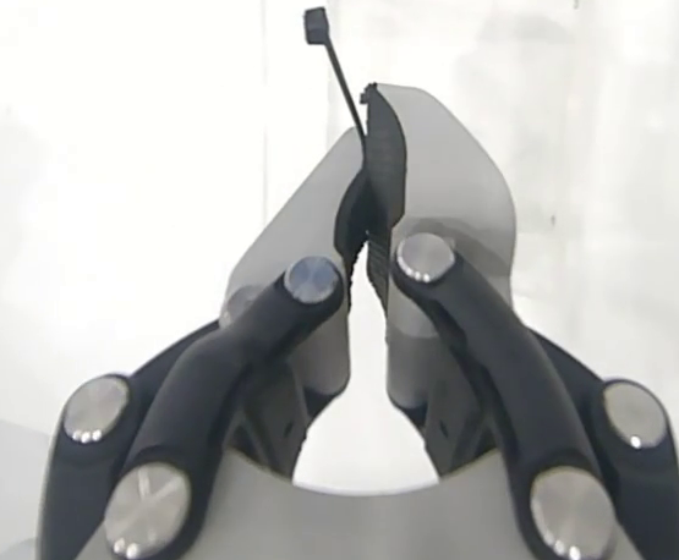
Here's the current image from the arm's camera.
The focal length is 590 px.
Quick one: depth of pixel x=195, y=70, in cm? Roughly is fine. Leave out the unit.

21

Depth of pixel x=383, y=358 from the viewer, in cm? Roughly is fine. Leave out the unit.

23

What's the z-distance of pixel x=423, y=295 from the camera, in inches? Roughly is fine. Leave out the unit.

3

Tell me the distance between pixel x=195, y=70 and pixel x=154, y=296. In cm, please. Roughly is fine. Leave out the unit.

11

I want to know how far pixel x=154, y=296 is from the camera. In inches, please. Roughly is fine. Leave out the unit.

11

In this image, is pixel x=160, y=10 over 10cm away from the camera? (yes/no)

yes

